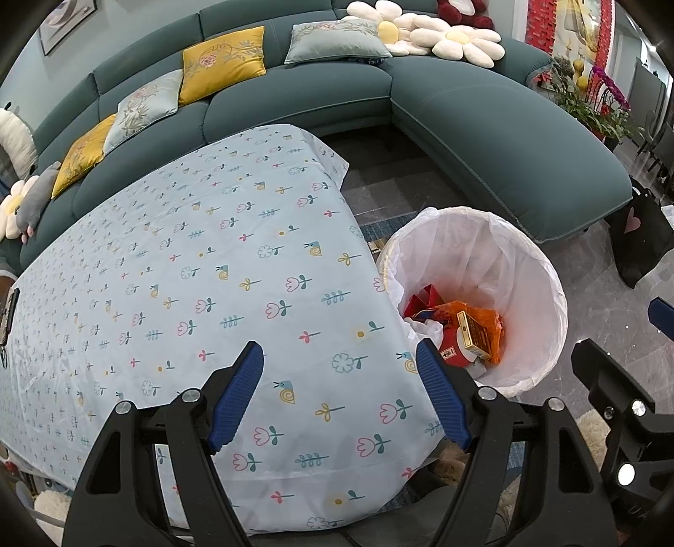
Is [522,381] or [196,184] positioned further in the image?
[196,184]

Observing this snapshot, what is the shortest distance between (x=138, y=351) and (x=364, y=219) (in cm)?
76.4

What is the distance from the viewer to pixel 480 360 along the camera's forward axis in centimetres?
33.9

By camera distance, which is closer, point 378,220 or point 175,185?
point 175,185

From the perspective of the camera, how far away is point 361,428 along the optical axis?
16.1cm

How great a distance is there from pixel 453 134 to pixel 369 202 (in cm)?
40.9

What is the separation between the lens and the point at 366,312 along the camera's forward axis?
0.209 m

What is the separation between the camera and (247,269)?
24.7 cm

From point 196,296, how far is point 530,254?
41.4 cm

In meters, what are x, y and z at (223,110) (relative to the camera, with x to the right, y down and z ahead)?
(-0.394, -0.563, 0.701)

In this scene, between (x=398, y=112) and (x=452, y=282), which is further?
(x=398, y=112)

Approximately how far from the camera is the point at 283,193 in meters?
0.303

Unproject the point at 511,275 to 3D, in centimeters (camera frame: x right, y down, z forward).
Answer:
(25.8, 0.4, 32.3)

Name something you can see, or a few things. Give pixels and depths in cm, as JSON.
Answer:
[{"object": "box", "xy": [474, 337], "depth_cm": 31.6}, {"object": "bin", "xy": [544, 278], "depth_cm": 26.4}, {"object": "low table", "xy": [169, 261], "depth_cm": 26.6}]

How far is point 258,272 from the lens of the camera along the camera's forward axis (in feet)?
0.798

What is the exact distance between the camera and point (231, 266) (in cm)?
25.1

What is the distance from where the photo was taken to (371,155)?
1.060 metres

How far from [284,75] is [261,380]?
99.9 cm
